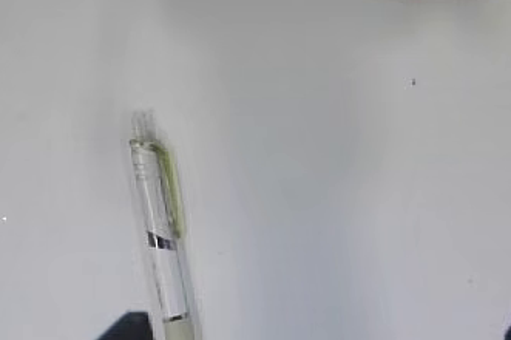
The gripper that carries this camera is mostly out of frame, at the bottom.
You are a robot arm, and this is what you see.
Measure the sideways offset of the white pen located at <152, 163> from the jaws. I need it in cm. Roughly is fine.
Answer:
8 centimeters left
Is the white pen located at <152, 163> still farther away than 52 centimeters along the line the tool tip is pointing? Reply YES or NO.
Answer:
NO
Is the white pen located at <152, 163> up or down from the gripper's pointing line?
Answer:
down
